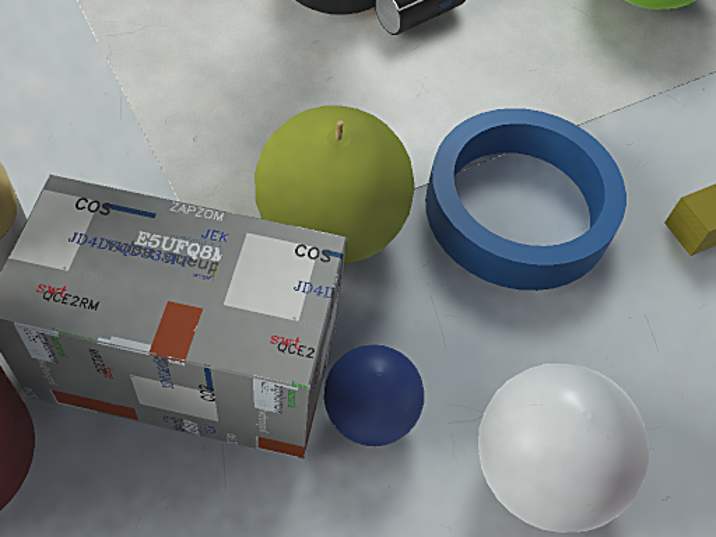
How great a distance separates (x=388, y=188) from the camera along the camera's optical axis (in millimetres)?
381

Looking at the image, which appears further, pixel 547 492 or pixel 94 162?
pixel 94 162

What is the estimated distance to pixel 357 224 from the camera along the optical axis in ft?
1.244

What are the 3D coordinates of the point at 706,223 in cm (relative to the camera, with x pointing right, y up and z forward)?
(17.2, 2.3, 43.1)

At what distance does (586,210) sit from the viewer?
458mm

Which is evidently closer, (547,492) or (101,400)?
(547,492)

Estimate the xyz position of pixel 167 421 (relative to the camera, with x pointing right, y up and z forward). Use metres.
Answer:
(-0.082, -0.065, 0.369)

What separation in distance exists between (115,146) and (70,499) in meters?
0.188

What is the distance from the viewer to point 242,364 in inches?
12.35

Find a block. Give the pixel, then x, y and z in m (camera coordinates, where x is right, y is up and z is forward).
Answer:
[704, 220], at (0.171, 0.024, 0.432)

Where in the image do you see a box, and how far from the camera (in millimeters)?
(169,313), 322 millimeters

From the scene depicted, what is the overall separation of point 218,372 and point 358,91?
22.7 centimetres

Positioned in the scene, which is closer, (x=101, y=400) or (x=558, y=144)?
(x=101, y=400)

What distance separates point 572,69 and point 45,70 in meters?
0.302

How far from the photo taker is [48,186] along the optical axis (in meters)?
0.347

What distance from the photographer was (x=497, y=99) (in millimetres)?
493

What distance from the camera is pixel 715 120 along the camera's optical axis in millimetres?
499

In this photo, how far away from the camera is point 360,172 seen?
14.76 inches

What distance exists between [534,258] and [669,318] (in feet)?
0.253
